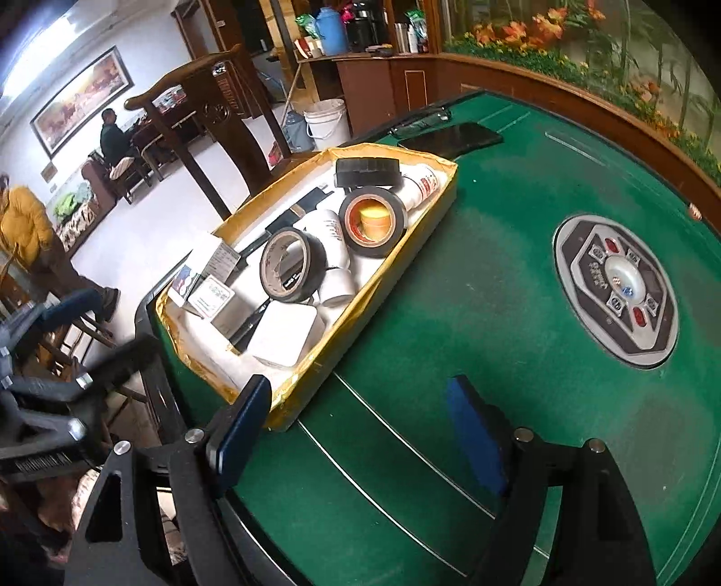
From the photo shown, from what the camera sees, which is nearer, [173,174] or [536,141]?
[536,141]

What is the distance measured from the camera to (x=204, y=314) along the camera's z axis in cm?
20.6

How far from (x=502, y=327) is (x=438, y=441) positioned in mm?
101

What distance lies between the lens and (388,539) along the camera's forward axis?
5.22 inches

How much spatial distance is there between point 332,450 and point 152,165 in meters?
3.798

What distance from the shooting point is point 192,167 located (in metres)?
0.572

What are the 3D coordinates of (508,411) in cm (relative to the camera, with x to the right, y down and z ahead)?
(10.4, 7.6, 16.6)

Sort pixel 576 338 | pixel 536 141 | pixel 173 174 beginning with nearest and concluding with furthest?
pixel 576 338 → pixel 536 141 → pixel 173 174

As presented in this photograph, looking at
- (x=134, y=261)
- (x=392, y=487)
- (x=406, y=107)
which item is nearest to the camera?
(x=392, y=487)

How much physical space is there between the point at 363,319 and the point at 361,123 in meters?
1.726

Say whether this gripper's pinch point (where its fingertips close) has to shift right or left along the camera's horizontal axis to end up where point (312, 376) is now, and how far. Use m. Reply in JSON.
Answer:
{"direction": "left", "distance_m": 0.031}

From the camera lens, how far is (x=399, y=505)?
14.4 centimetres

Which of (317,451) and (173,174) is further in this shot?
(173,174)

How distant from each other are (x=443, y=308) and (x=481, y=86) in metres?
1.347

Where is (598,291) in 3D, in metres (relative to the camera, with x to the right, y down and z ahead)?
(0.229, -0.012, 0.195)

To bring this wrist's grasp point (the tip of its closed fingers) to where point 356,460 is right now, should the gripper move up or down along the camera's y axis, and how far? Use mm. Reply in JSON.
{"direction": "down", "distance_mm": 69}

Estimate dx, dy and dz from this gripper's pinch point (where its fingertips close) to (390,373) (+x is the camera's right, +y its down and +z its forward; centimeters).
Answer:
(2.0, 1.3, 6.7)

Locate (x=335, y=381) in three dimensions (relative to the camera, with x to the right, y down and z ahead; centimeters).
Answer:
(-1.9, 5.7, 19.9)

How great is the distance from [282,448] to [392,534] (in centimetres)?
9.9

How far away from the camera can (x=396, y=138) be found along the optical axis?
0.377m

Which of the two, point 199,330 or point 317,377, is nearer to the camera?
point 317,377

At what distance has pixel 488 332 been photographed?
0.200 m

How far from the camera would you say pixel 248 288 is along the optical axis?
247 millimetres

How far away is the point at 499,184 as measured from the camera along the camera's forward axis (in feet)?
0.946

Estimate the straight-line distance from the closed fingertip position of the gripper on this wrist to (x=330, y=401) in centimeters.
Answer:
7.4

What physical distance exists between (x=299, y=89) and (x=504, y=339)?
2320 mm

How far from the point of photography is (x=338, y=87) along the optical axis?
160.3 cm
